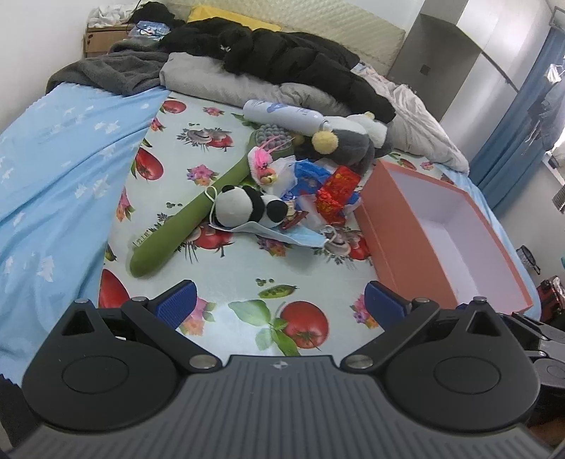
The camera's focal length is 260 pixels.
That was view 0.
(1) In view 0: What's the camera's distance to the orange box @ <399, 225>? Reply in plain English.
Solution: I'd say 39.8 cm.
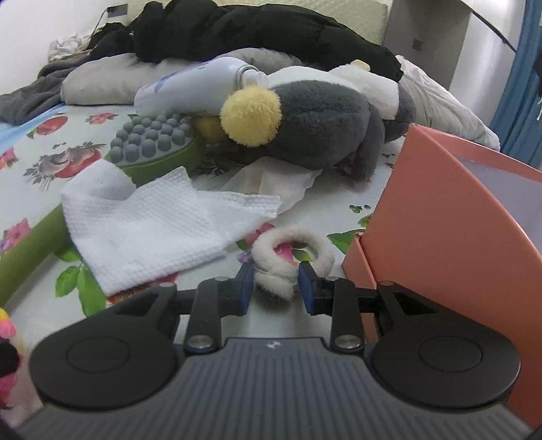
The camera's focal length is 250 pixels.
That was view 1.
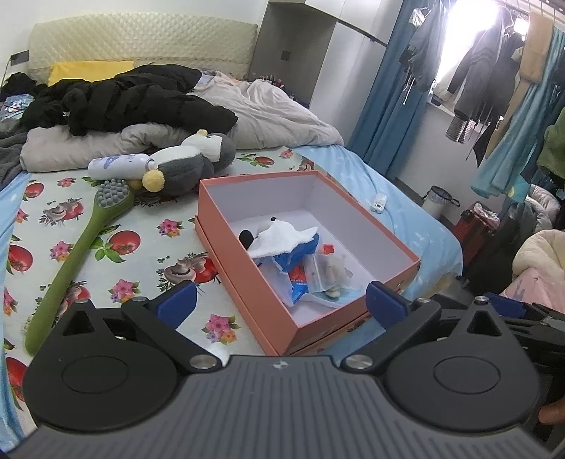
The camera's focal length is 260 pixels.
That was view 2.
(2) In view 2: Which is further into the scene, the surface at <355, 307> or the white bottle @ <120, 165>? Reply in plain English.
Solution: Looks like the white bottle @ <120, 165>.
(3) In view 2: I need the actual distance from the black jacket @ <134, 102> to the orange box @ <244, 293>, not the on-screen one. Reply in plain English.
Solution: Roughly 68.7 cm.
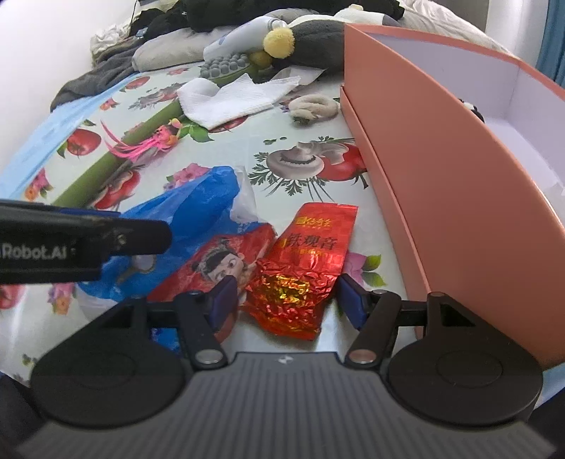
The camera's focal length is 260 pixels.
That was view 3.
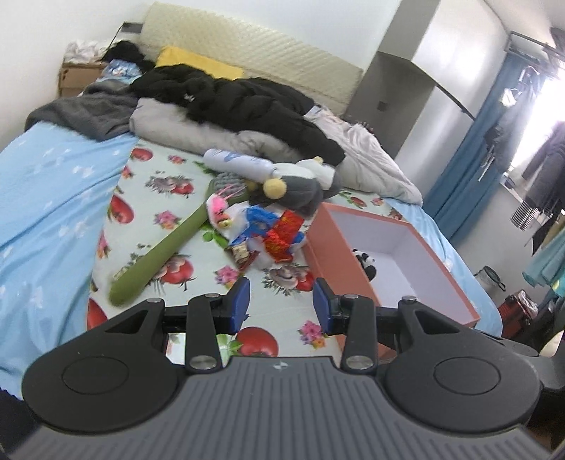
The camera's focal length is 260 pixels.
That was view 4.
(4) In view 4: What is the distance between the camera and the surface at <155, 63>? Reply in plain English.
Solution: I'd estimate 149.1 cm.
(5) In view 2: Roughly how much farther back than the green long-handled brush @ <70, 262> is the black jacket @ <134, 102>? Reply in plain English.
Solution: 31.1 cm.
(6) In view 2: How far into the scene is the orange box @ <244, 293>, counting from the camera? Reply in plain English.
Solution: I'd estimate 39.5 cm.
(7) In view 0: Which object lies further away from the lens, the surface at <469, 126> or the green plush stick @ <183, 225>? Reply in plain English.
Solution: I think the surface at <469, 126>.
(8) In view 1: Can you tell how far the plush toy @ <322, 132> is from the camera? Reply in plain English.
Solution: 19.8 cm.
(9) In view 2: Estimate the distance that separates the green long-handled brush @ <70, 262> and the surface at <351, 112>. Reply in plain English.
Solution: It's about 262.4 cm.
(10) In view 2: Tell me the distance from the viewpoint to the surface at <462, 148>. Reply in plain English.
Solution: Somewhere near 191.1 cm.
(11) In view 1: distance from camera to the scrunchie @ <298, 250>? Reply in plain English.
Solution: 19.5 cm from the camera.
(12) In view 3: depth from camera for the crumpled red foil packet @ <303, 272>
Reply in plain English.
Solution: Roughly 14.0 cm from the viewpoint.
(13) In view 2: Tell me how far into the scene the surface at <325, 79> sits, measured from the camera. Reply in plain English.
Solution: Approximately 200.4 cm.
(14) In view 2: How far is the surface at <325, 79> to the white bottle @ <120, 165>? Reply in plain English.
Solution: roughly 198.2 cm
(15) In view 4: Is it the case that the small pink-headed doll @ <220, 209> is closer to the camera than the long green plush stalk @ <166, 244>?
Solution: No
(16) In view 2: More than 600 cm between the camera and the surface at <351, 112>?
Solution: No
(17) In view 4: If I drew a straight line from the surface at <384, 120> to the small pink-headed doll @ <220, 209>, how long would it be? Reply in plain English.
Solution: They're about 226.9 cm apart.
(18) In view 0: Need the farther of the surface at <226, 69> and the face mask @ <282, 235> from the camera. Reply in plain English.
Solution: It would be the surface at <226, 69>.
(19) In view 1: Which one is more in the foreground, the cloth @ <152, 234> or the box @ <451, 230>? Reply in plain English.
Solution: I'd say the box.
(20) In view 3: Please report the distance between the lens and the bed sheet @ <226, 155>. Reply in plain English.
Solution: It's roughly 27.9 cm from the lens.
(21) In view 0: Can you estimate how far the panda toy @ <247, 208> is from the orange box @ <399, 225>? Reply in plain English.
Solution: They're about 24.1 cm apart.
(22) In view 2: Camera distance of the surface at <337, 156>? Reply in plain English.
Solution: Roughly 113.5 cm from the viewpoint.
